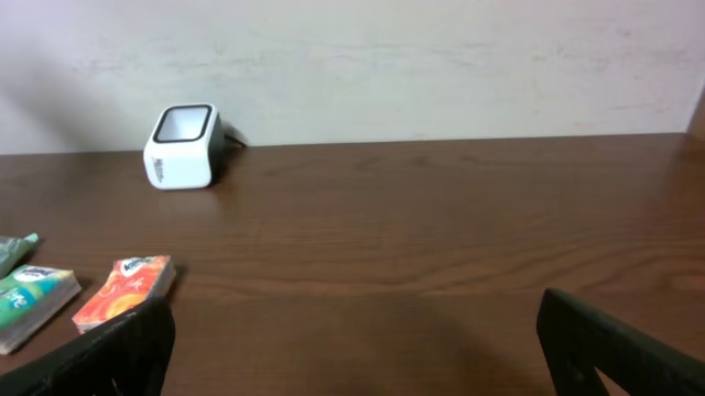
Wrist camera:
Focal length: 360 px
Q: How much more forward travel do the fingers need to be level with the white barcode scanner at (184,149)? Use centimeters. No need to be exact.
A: About 38 centimeters
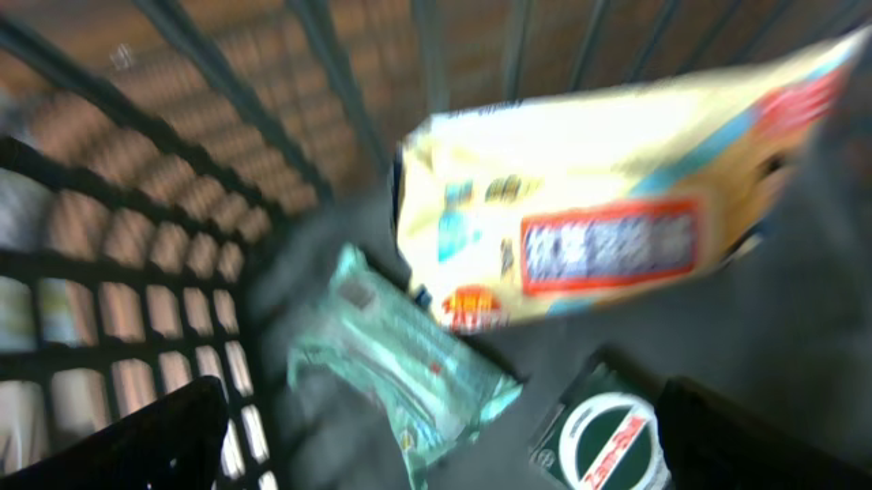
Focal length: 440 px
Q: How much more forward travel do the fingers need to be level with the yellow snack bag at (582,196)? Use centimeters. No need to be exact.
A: About 14 centimeters
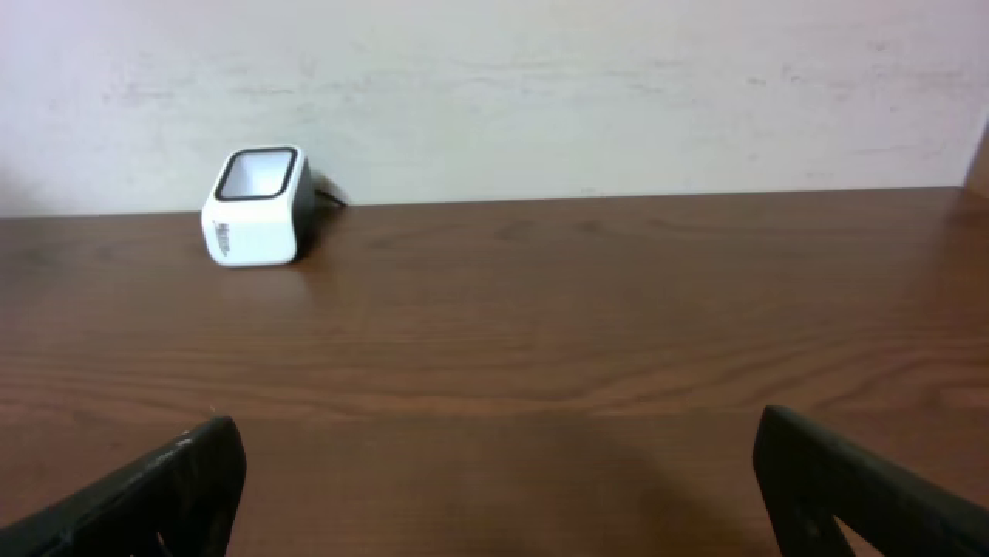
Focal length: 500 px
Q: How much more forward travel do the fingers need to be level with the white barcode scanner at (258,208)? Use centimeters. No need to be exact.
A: About 38 centimeters
